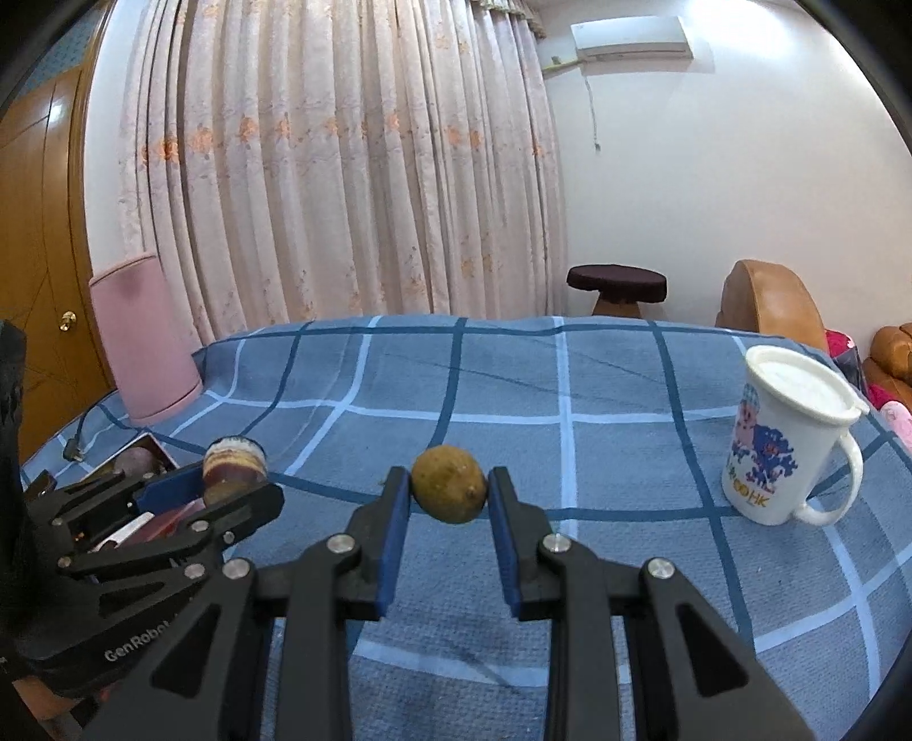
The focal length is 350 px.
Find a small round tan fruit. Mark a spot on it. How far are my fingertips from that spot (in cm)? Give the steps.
Where the fingertips would meet: pixel (448, 486), depth ≈ 12.9 cm
Small round tan fruit: pixel (448, 479), depth ≈ 11.2 cm
Ahead = object depth - fingertip depth = 11.2 - 12.9 = -1.7 cm
Right of the fingertips ≈ 0.0 cm
Down from the fingertips ≈ -0.7 cm
Straight-line distance = sqrt(ahead^2 + right^2 + down^2) = sqrt((-1.7)^2 + 0.0^2 + (-0.7)^2) = 1.8 cm
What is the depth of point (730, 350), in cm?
26.8
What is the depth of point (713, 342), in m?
0.278
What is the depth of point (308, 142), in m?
0.968
